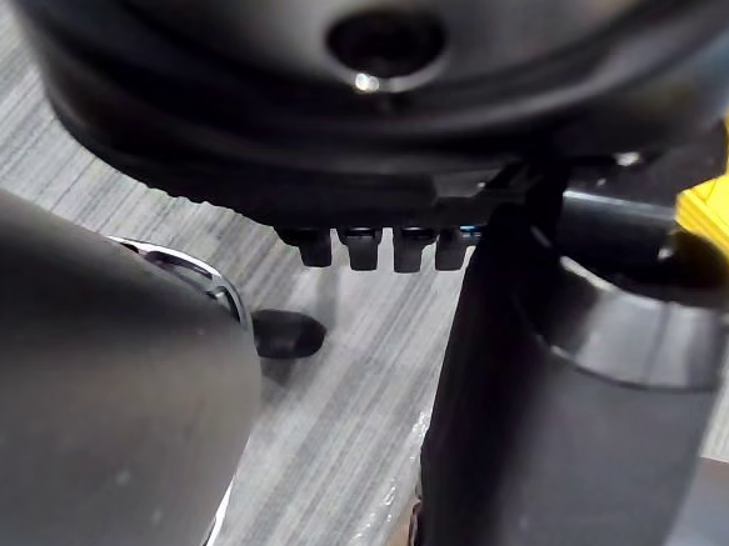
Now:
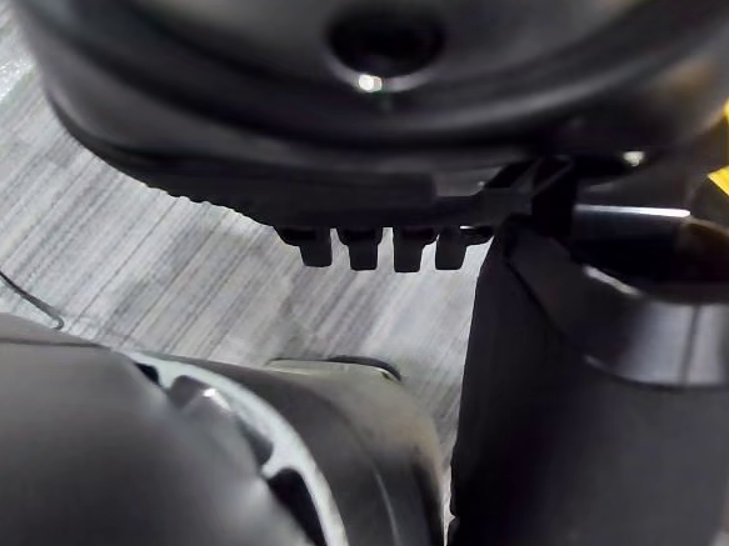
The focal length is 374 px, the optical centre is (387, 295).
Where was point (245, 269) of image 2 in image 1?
[171, 225]
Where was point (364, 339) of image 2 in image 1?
[295, 292]
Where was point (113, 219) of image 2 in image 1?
[28, 175]
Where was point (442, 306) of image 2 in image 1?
hidden
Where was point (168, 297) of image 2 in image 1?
hidden
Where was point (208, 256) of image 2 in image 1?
[130, 212]
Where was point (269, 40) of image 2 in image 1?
on the gripper
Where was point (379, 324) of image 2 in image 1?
[310, 278]
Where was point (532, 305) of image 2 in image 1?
on the gripper
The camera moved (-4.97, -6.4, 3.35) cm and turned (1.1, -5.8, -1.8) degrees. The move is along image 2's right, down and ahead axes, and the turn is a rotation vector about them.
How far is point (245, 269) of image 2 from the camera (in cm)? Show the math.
Match in image 1: (171, 225)
Lens distortion: small
Without the rotation = (171, 225) rotated by (-1.1, 5.8, 1.8) degrees = (222, 230)
Parallax in y = 230 − 269 = -39 px
Pixels from centre = 230 − 295 = -65 px
Depth = (focal length × move down − pixels from centre × move ahead) / parallax = (374 × (-6.4) − (-65) × 3.35) / (-39) = (-2393.6 − (-217.75)) / (-39) = -2175.85 / (-39) = 55.8 cm
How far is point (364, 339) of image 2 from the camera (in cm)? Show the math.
Match in image 1: (295, 292)
Lens distortion: small
Without the rotation = (295, 292) rotated by (-1.1, 5.8, 1.8) degrees = (334, 297)
Parallax in y = 297 − 339 = -42 px
Pixels from centre = 297 − 295 = 2 px
Depth = (focal length × move down − pixels from centre × move ahead) / parallax = (374 × (-6.4) − 2 × 3.35) / (-42) = (-2393.6 − 6.7) / (-42) = -2400.3 / (-42) = 57.2 cm
